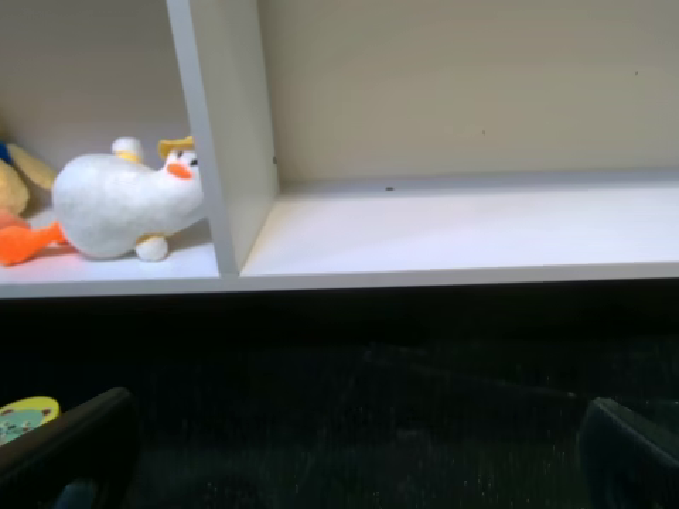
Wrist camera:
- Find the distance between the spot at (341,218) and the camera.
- 15.3 inches.
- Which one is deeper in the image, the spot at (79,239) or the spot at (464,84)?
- The spot at (464,84).
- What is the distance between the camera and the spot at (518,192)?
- 16.4 inches.
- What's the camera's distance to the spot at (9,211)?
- 16.2 inches.
